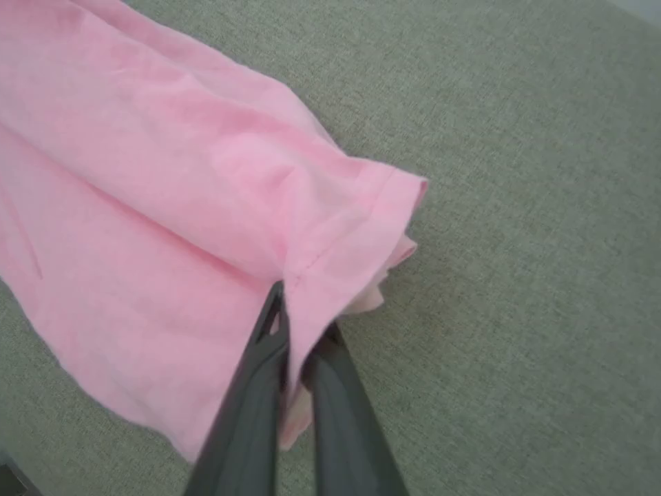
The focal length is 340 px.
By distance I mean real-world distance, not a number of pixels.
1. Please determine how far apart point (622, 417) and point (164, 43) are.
0.298 m
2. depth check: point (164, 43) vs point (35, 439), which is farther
Point (164, 43)
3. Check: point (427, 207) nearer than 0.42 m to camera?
Yes
